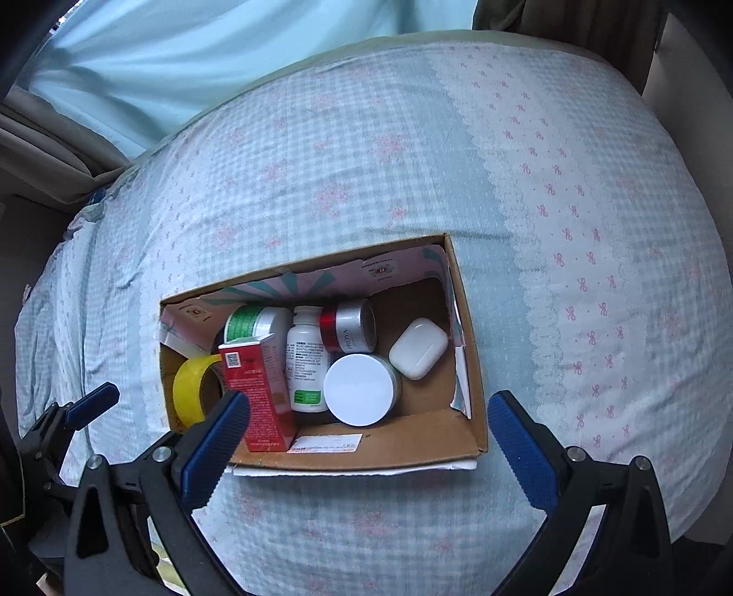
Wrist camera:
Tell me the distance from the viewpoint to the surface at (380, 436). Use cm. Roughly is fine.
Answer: 23 centimetres.
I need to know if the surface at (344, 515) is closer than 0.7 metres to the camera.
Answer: Yes.
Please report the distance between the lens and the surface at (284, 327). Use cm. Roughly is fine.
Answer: 27 centimetres.
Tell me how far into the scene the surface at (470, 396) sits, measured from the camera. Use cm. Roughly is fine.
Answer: 18 centimetres.
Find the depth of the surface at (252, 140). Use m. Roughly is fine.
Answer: 0.38 metres.
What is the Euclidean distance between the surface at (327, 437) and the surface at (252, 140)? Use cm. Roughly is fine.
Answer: 46 centimetres.
